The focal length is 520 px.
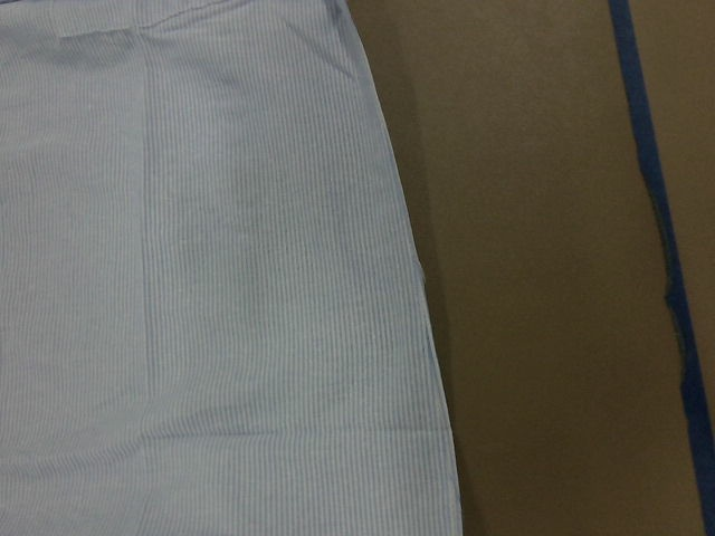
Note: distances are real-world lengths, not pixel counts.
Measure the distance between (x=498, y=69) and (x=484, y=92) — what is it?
1.5 cm

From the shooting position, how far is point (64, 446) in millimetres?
283

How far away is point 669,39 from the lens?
0.858 ft

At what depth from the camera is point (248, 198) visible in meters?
0.287

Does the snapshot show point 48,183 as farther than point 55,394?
Yes

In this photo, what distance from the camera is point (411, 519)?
244 mm

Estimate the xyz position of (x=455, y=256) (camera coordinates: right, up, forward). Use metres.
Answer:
(0.049, 0.005, 0.263)

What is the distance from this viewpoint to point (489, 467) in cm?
24.4

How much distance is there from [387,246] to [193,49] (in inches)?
6.63

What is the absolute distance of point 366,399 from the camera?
0.848 feet

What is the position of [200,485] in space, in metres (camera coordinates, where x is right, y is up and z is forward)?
(-0.080, -0.111, 0.262)

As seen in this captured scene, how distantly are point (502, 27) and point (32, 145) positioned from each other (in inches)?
11.32

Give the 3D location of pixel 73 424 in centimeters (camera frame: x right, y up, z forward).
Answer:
(-15.8, -8.8, 28.4)

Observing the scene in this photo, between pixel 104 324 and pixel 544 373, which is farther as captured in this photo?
pixel 104 324

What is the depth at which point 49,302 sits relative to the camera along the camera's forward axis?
300 mm

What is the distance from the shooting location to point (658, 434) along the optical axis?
23.3cm

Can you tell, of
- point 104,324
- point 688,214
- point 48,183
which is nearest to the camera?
point 688,214

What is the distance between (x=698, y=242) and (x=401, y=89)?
16.7cm

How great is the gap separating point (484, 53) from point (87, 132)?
237 millimetres

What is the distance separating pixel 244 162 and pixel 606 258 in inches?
7.75

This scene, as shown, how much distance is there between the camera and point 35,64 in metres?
0.327

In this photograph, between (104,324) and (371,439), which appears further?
(104,324)

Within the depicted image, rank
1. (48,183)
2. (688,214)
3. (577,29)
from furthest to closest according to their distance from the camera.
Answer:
(48,183) → (577,29) → (688,214)
